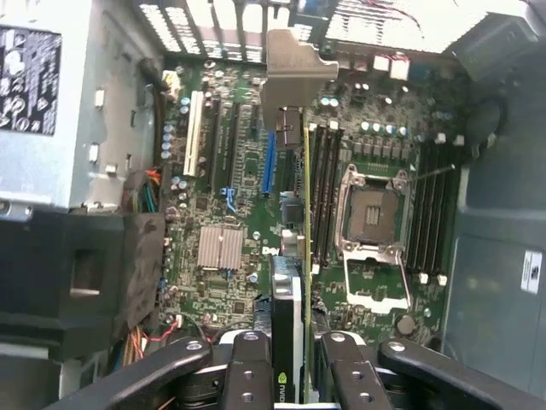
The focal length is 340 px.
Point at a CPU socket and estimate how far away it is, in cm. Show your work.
Position in the image: (374, 202)
Endpoints: (372, 176), (372, 311)
Size in pixels = 311 - 176 = 135 px
True size ~ 13.8 cm
Distance from the camera = focal length * true size / size in pixels = 340 * 13.8 / 135 = 34.8 cm
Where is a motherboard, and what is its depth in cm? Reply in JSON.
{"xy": [386, 132], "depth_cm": 35.5}
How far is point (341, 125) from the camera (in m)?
0.36
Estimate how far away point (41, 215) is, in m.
0.21
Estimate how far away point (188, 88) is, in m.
0.35
